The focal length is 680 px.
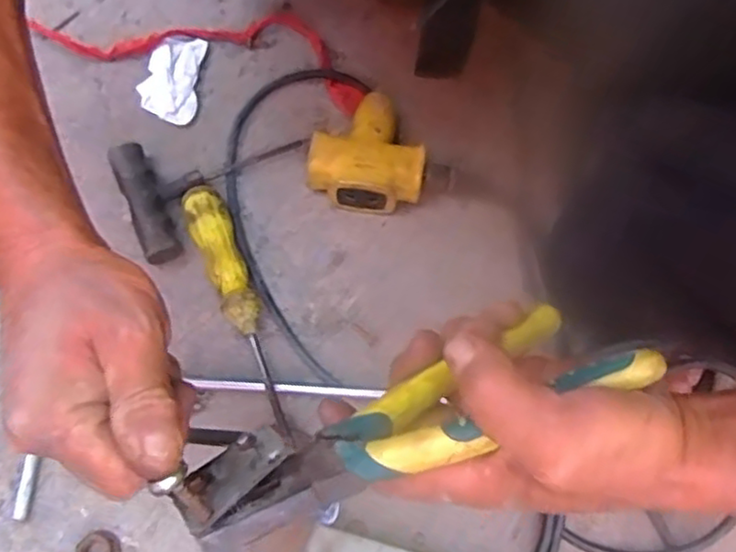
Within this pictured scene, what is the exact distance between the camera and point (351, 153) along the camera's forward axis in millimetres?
490

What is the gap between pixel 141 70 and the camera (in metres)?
0.565

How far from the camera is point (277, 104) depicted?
0.552m

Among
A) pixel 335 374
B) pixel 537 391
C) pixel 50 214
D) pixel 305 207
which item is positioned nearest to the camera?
pixel 537 391

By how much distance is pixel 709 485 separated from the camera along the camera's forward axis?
256mm

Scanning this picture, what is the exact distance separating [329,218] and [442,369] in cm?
22.3

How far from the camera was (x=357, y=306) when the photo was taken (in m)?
0.492

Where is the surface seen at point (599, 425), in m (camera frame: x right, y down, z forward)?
(0.082, 0.053, 0.241)

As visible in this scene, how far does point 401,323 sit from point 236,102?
22.8 centimetres

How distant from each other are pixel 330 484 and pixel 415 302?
233mm

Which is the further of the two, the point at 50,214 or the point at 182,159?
the point at 182,159

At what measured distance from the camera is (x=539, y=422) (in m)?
0.242

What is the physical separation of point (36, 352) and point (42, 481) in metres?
0.212

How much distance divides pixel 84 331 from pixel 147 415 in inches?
1.65

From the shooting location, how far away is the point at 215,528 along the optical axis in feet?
0.865

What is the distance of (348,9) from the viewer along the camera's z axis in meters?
0.586

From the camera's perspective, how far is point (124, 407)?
260mm

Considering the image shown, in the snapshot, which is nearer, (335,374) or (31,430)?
(31,430)

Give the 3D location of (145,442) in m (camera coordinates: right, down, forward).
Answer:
(-0.083, 0.062, 0.255)

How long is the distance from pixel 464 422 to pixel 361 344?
0.217 metres

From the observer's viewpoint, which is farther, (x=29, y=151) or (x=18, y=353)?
(x=29, y=151)

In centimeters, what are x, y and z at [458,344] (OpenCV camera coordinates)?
(3.5, 2.7, 26.8)

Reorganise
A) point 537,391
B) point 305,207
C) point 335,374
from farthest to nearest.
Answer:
point 305,207 → point 335,374 → point 537,391
